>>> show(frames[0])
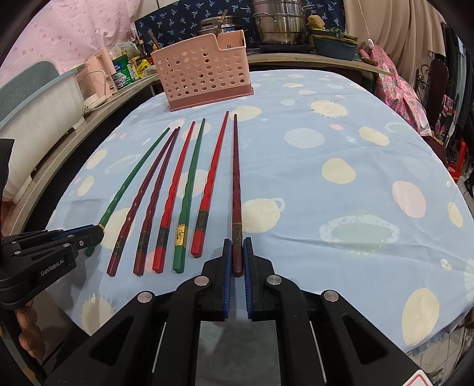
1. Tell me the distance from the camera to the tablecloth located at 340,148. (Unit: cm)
18.1
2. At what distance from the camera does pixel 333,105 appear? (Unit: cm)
25.5
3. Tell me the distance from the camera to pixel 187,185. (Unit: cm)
18.1
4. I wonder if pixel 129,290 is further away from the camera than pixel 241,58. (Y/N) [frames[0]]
N
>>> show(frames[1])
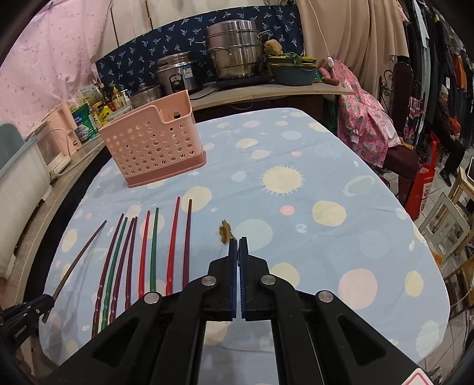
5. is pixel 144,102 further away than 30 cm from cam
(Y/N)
Y
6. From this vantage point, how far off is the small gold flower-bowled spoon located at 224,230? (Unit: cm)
23.2
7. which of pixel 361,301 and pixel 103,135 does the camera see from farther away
pixel 103,135
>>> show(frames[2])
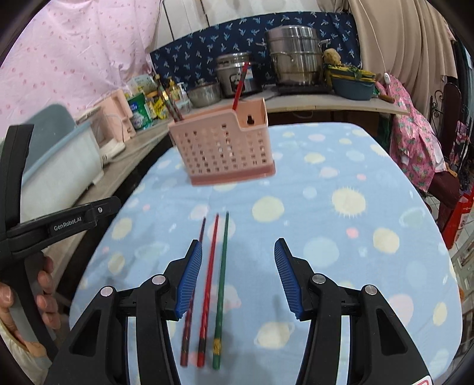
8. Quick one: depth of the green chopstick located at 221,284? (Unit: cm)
21.9
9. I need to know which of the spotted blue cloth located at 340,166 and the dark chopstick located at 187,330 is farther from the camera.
spotted blue cloth
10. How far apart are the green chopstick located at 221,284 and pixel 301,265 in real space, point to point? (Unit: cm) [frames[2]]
16.0
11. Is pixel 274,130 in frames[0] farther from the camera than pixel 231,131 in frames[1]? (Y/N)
N
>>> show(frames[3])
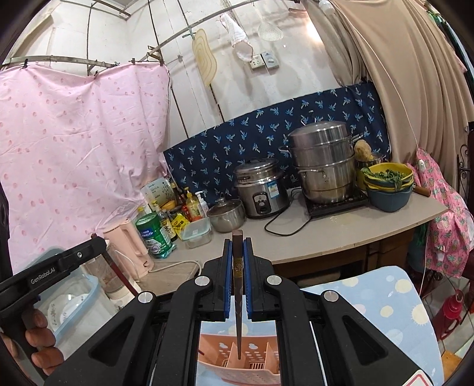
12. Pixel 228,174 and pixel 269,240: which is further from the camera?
pixel 228,174
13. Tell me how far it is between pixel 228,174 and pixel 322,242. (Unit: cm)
76.0
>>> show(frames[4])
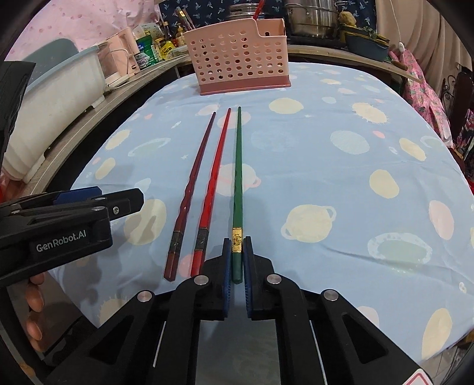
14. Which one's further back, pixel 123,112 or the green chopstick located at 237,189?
pixel 123,112
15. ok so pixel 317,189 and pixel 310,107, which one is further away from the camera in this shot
pixel 310,107
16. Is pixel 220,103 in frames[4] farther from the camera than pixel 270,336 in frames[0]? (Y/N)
Y
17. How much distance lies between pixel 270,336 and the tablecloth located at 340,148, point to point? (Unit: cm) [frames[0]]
19.5
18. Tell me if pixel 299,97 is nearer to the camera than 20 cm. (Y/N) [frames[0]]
N
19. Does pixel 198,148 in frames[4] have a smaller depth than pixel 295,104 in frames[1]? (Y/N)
Y
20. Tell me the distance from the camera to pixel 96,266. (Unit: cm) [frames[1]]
21.5
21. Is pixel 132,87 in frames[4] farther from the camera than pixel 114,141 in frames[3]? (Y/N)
N
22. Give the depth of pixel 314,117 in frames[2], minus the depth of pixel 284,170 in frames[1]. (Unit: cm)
41.8
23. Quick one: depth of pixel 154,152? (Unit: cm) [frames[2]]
62.0
